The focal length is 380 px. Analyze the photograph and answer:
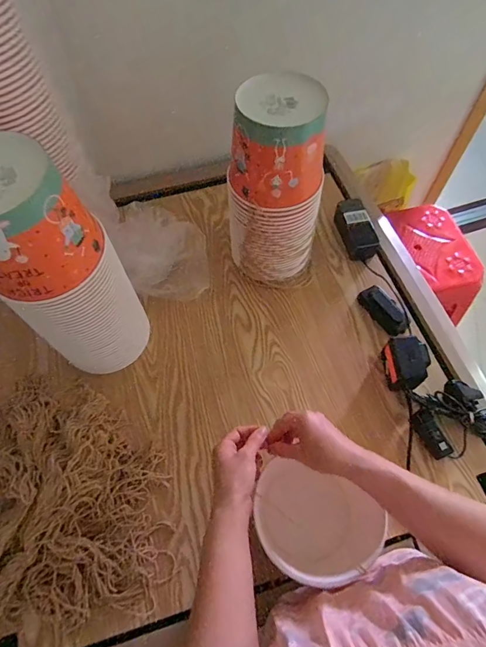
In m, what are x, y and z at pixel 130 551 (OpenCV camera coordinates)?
(-0.164, 0.332, 0.558)

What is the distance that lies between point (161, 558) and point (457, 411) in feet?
1.693

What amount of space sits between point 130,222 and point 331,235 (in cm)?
42.1

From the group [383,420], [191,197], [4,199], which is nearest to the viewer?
[4,199]

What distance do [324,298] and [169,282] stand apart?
1.012ft

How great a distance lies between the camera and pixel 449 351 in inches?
27.93

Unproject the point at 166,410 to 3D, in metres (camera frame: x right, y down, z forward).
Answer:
(-0.133, 0.151, 0.665)

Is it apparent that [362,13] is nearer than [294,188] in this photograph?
No

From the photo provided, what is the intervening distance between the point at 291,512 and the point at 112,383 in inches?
14.48

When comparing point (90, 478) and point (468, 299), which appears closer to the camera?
point (90, 478)

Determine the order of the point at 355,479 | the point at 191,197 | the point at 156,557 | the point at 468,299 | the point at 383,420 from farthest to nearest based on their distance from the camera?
the point at 468,299 → the point at 191,197 → the point at 383,420 → the point at 156,557 → the point at 355,479

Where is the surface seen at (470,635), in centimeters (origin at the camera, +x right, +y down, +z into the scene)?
(16.1, 22.1, 27.2)

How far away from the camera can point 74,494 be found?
0.558 meters

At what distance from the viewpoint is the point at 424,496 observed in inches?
16.23

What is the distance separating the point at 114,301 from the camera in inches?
24.32

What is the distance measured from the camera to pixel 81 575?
0.535 meters

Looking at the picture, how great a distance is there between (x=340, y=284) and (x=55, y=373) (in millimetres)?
573

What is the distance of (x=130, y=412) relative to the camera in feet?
2.157

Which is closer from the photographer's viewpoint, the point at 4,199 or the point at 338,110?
the point at 4,199

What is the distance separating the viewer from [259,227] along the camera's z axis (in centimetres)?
64.5

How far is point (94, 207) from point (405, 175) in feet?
3.045

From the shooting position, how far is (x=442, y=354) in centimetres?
71.1

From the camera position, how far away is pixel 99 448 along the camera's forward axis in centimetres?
60.4
